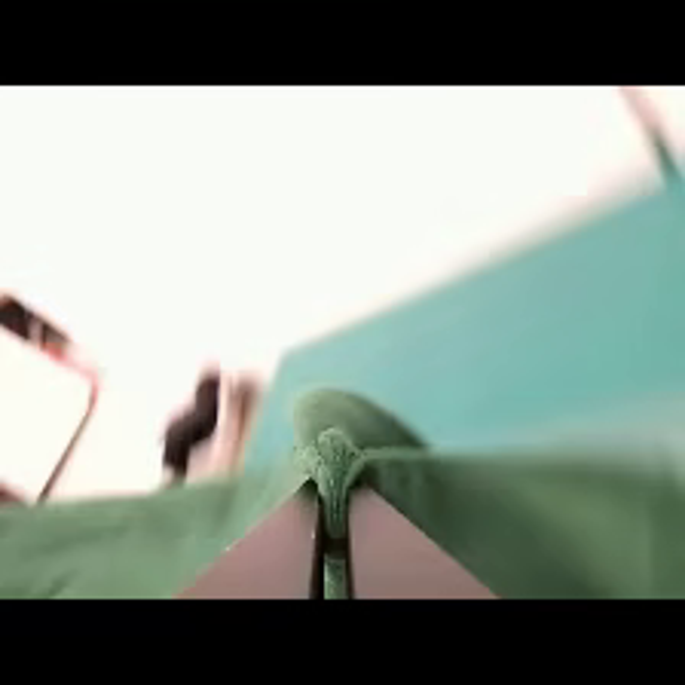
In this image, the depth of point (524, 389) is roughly 0.744 m.
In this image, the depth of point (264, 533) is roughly 0.155 m.
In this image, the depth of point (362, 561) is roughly 0.145 m.
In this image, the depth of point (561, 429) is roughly 0.680 m.
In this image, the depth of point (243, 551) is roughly 0.145 m.
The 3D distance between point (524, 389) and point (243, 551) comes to 0.650 m.
